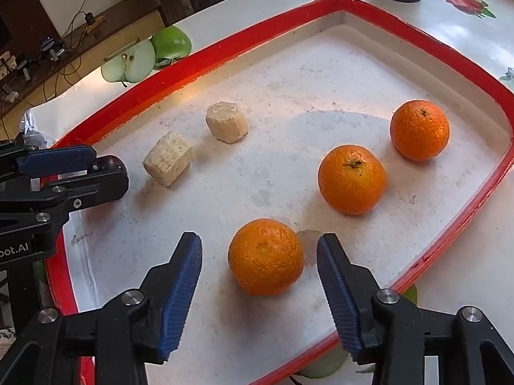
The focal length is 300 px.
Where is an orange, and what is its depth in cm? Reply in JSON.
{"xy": [353, 180], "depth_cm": 13.5}
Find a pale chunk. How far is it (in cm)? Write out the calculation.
Location: (172, 154)
Edges: (151, 176), (185, 140)
Apparent size = sqrt((185 - 151)^2 + (176 - 140)^2) = 50 px
True size ≈ 3.0 cm
Depth = focal length * true size / apparent size = 300 * 3.0 / 50 = 18.0 cm
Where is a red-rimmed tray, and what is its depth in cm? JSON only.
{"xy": [342, 62], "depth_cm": 22.8}
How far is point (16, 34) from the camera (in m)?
1.292
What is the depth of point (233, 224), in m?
0.163
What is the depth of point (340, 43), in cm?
24.3
